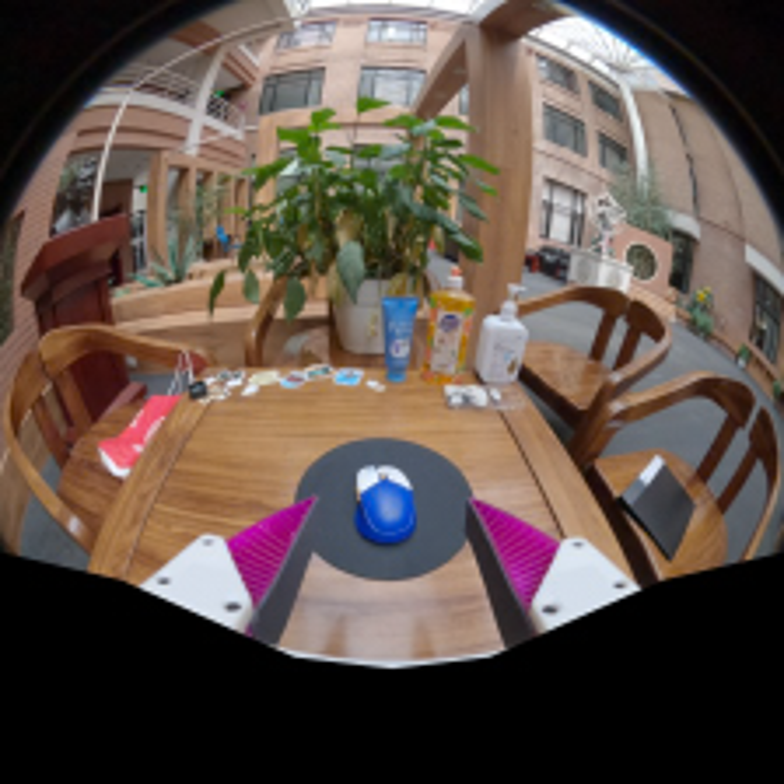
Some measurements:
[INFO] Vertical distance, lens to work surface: 29.7 cm
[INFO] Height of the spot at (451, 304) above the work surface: 15.2 cm
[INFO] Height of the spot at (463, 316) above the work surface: 13.3 cm
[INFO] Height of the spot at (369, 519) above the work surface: 2.9 cm
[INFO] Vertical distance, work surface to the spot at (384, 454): 0.0 cm
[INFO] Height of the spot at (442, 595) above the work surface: 0.0 cm
